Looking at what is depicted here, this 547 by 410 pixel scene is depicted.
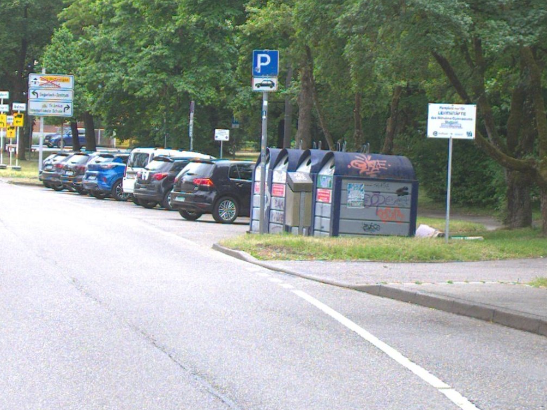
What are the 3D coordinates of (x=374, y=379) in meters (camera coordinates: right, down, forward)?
(0.69, 1.18, 12.78)

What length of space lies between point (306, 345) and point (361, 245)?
38.8 ft

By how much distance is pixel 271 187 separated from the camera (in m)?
35.0

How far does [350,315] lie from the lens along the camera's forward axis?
1772cm

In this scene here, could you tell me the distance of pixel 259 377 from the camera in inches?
507

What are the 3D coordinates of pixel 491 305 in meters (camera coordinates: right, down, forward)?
(2.04, 0.93, 17.59)

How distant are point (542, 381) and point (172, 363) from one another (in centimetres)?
275

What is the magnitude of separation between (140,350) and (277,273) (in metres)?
9.26

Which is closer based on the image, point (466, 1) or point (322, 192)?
point (466, 1)

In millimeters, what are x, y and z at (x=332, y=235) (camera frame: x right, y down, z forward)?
(1010, 513, 31959)

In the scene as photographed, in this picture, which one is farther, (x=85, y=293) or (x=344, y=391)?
(x=85, y=293)

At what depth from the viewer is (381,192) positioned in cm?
3127

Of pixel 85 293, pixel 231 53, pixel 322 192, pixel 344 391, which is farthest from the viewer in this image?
pixel 231 53

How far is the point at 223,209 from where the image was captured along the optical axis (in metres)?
41.8

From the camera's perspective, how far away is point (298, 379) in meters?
12.8

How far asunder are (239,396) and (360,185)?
19.5m

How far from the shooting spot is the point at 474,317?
17584 mm

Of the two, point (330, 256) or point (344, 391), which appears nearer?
point (344, 391)

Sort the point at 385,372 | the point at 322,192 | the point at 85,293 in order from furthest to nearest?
the point at 322,192 → the point at 85,293 → the point at 385,372

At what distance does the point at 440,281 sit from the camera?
844 inches

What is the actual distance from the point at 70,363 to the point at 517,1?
17022mm

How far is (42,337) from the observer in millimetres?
15474

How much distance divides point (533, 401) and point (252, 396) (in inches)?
69.8
